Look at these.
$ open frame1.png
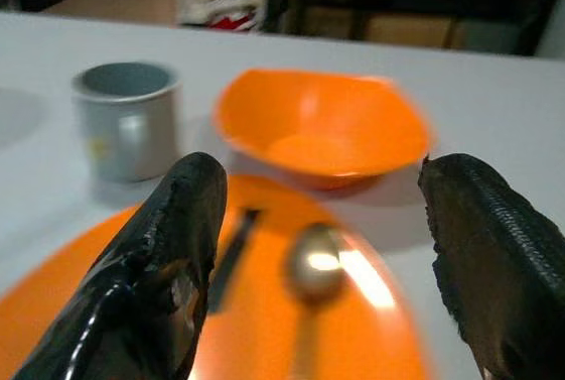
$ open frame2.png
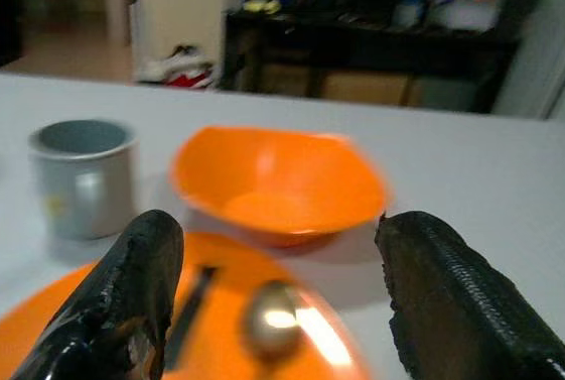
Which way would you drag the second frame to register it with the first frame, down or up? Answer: up
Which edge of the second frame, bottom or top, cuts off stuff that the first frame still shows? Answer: bottom
